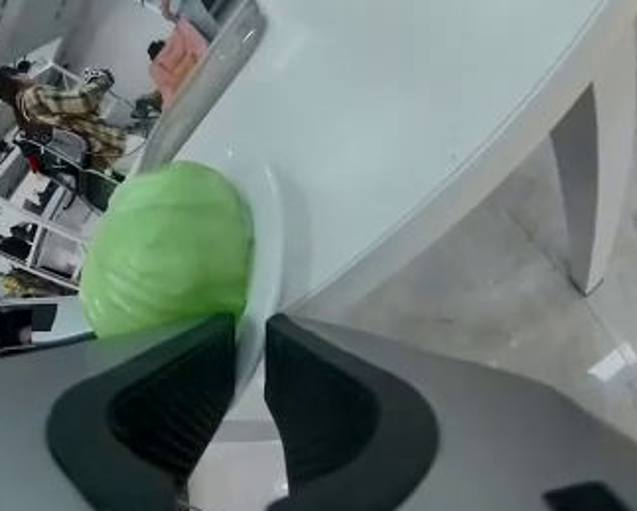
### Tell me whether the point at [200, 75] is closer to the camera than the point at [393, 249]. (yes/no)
No

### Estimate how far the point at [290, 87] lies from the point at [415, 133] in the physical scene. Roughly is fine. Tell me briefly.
About 12 centimeters apart.

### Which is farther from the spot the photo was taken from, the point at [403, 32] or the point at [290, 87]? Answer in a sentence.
It's the point at [290, 87].

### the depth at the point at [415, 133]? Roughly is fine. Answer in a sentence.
It's about 11 centimeters away.

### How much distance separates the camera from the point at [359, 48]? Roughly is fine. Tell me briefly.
Depth: 14 centimeters.

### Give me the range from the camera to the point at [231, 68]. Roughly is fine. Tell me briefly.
Approximately 28 centimeters.

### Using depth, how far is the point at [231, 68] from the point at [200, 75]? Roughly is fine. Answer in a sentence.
I get 21 centimeters.

